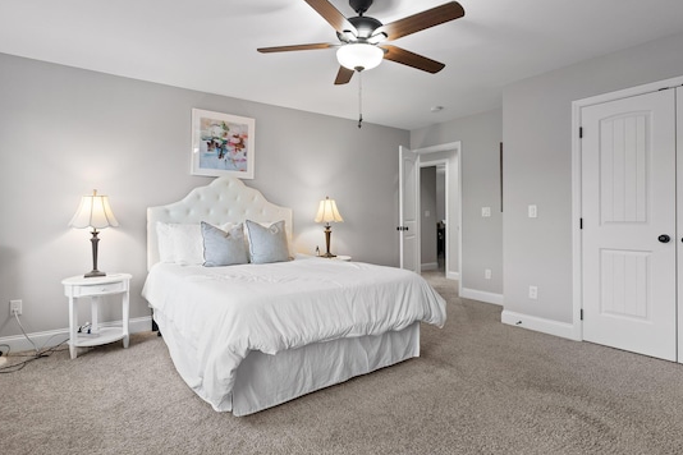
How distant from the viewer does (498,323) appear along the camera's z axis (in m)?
4.07

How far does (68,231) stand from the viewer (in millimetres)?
3326

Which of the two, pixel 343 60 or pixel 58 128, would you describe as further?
pixel 58 128

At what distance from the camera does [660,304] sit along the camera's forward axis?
10.2ft

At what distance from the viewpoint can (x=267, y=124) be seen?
4.52 meters

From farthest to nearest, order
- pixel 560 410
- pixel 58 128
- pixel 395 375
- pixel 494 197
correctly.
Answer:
pixel 494 197
pixel 58 128
pixel 395 375
pixel 560 410

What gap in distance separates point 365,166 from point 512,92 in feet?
6.96

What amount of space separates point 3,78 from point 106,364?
8.14 feet

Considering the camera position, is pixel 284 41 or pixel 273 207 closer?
pixel 284 41

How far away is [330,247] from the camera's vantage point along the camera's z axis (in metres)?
5.14

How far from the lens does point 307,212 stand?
4.89m

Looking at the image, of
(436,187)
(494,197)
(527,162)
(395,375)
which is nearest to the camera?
(395,375)

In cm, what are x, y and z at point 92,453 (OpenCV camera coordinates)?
(-117, 105, 178)

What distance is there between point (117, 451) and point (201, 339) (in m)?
0.62

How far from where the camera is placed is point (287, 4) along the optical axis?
2425 millimetres

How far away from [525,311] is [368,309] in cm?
220

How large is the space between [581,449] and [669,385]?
1.26 m

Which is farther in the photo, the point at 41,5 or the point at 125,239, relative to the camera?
the point at 125,239

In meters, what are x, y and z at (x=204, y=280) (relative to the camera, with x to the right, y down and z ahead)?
(-0.94, 0.36, 2.60)

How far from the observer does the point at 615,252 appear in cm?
334

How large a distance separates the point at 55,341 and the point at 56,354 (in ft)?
0.91

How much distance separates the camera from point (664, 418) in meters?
2.19

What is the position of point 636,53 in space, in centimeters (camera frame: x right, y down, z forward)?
(237, -141, 315)
